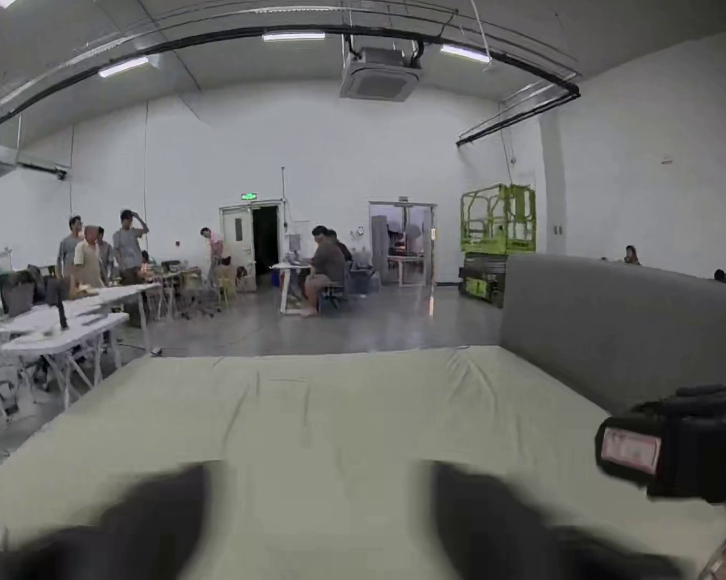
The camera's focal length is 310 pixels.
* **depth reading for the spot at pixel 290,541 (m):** 0.42
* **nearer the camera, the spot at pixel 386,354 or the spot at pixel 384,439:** spot at pixel 384,439
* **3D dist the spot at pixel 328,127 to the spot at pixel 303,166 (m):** 1.20
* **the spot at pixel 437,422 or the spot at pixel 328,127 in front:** spot at pixel 437,422
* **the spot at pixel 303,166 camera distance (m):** 6.88
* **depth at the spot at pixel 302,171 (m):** 6.89
